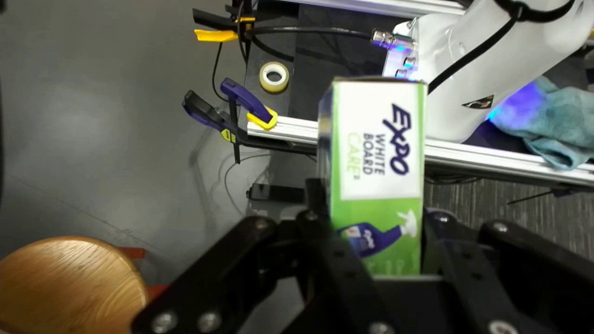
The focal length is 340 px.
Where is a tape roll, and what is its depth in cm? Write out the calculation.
Pixel: (274, 76)
Edge pixels: (274, 61), (274, 93)
Span in pixels = 93 − 61 = 32 px
True span ≈ 5.1 cm
Depth = focal length × true span ÷ span in pixels = 340 × 5.1 ÷ 32 = 54.2 cm
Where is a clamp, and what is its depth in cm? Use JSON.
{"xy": [251, 105], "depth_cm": 44.4}
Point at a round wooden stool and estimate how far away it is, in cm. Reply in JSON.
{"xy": [69, 288], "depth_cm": 65.5}
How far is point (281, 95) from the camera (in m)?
0.529
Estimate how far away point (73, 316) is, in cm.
63.9
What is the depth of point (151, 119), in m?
1.524
